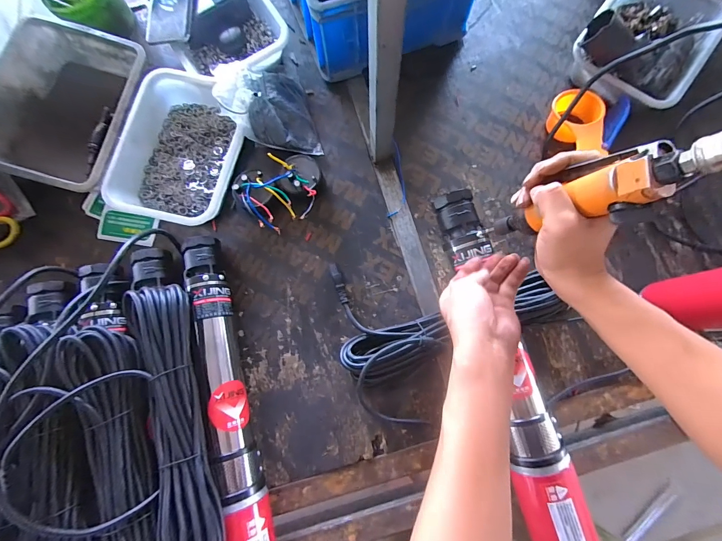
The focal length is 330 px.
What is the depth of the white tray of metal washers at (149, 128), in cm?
55.2
